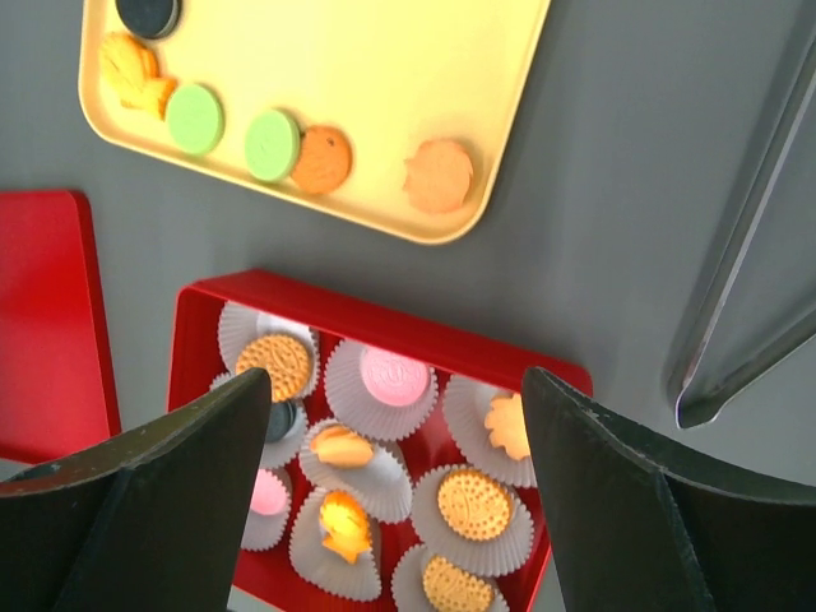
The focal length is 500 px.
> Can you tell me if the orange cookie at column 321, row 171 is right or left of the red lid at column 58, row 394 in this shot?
Right.
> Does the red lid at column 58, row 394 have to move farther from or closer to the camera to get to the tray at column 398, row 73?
Closer.
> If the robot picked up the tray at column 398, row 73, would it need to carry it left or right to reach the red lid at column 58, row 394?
Left.
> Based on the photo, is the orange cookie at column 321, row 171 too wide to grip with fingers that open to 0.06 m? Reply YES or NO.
NO.
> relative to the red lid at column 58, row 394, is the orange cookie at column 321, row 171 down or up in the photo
Up.
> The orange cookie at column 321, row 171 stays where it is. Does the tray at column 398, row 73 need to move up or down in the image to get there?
Down.
